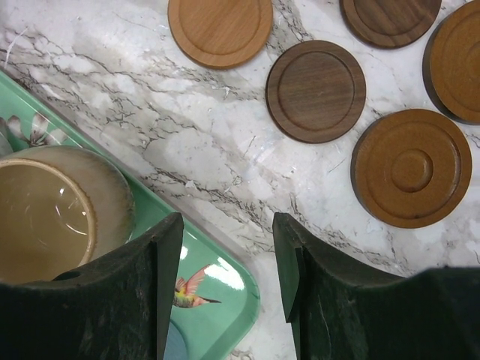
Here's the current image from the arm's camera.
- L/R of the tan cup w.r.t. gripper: left
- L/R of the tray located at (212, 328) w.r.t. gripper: left
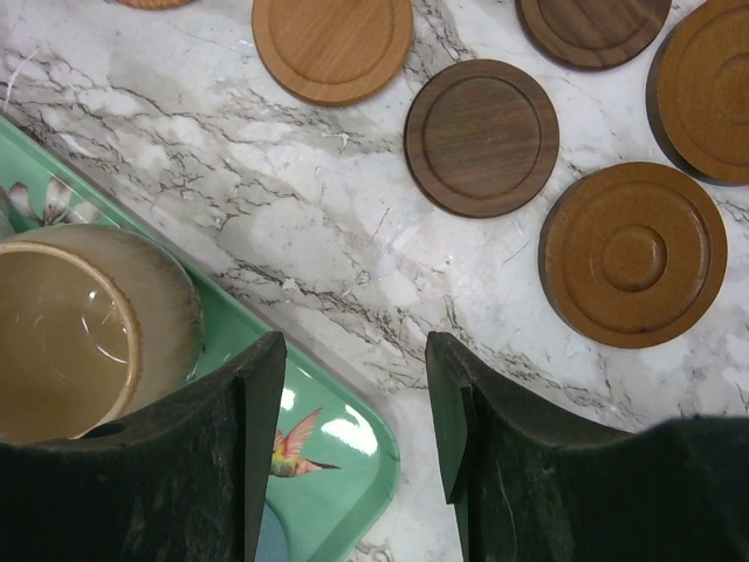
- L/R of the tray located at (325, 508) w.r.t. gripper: left
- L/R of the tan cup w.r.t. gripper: left
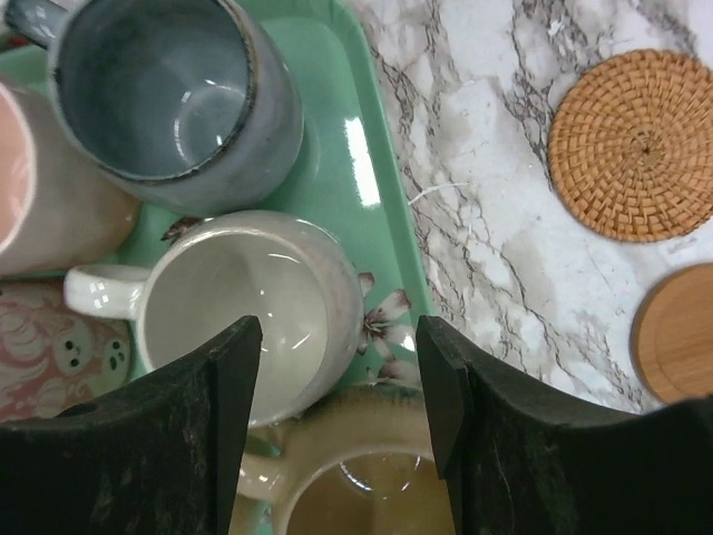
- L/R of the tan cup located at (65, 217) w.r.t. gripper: left
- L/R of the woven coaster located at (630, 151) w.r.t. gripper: right
